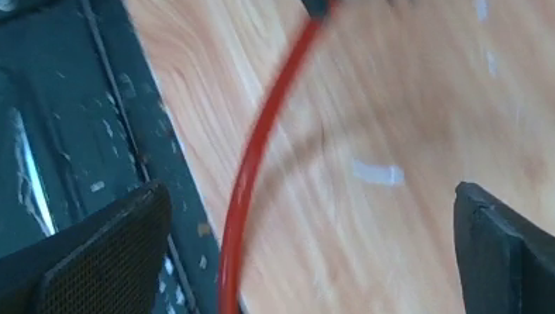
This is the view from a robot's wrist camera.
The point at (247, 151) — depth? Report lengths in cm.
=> Around 39.7 cm.
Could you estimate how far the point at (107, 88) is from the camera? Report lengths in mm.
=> Around 424 mm.
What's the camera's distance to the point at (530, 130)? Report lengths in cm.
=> Around 37.8 cm.
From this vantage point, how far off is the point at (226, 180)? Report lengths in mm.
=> Around 399 mm.
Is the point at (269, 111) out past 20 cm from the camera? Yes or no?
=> Yes.
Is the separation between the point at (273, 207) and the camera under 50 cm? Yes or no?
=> Yes.
